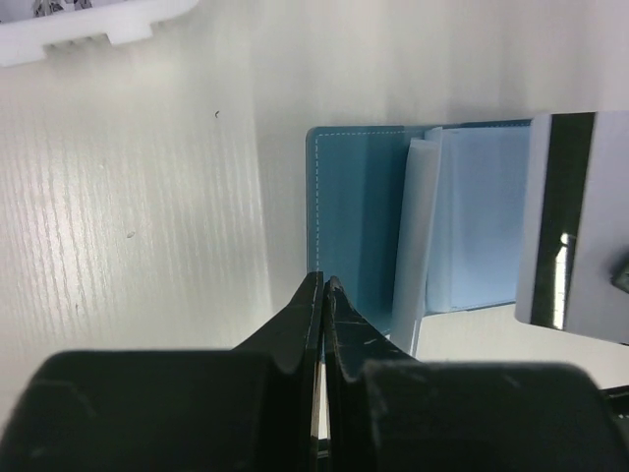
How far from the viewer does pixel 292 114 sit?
0.182 meters

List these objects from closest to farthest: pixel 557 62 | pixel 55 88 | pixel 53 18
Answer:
pixel 53 18 < pixel 55 88 < pixel 557 62

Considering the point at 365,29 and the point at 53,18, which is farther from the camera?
the point at 365,29

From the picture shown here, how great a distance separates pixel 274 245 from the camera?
7.57 inches

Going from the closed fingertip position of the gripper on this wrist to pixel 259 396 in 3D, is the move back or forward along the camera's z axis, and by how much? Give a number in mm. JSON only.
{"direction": "back", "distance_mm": 114}

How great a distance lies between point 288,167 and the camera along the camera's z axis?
186 mm

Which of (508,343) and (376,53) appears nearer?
(376,53)

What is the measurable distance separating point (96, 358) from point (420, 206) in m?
0.165

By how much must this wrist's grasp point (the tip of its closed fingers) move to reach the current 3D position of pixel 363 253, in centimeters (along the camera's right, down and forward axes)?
(2.1, -1.1, 4.7)

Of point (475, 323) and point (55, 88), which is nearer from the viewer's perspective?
point (55, 88)

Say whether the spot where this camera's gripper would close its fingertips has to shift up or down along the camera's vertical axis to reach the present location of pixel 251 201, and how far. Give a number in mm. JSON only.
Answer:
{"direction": "up", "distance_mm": 36}

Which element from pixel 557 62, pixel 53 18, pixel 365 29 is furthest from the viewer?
pixel 557 62

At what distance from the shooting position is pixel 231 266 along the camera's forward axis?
19.0 cm

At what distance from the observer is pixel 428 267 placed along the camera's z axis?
0.656ft

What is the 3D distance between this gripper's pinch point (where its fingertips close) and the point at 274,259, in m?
0.051

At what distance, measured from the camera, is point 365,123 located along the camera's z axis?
190 mm

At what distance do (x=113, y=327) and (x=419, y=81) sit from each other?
193mm

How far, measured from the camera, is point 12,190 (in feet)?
0.538

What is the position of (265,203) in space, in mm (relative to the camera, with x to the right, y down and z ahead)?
(-26, -16, 187)

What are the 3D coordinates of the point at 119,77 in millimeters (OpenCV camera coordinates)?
(-86, -69, 164)

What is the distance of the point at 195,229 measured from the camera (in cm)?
18.3

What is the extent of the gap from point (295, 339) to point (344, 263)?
0.112 meters

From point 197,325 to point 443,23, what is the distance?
19.4 centimetres

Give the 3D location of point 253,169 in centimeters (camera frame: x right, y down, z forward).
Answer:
(-3.2, -3.2, 18.3)

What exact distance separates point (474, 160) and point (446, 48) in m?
0.058

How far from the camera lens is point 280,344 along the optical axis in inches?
3.24

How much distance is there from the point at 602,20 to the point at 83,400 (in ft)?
0.911
